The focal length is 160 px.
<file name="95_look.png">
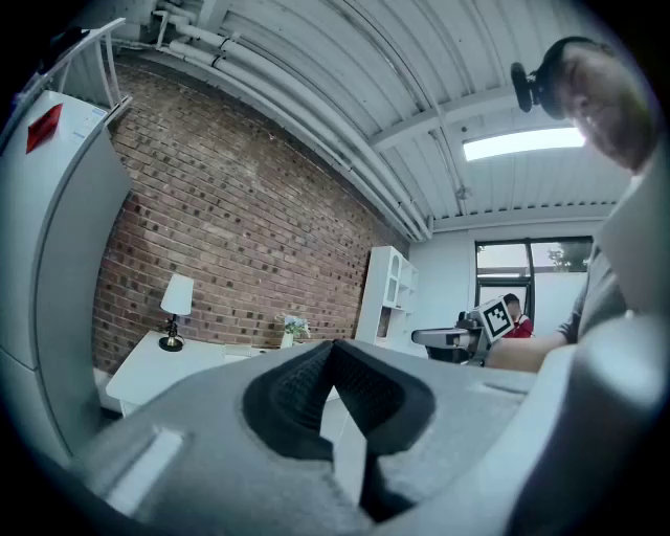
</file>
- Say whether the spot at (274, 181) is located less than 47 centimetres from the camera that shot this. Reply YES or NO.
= NO
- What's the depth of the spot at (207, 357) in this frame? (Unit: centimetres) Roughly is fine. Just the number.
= 64
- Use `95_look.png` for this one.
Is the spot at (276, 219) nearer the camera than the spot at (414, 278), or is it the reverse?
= spot at (276, 219)
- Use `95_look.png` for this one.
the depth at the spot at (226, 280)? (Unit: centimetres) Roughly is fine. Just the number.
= 90
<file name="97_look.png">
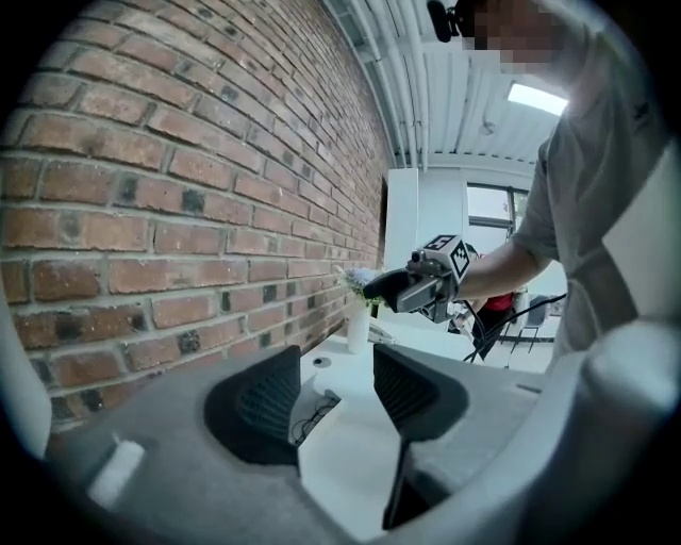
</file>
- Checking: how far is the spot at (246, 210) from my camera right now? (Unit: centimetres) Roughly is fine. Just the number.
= 29
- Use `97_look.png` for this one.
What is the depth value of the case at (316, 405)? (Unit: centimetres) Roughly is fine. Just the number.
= 30
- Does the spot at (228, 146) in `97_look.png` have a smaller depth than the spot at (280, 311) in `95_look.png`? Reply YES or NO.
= YES
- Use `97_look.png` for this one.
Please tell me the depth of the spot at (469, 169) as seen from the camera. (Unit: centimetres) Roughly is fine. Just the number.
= 193
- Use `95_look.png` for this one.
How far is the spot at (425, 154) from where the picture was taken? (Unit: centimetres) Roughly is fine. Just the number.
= 141
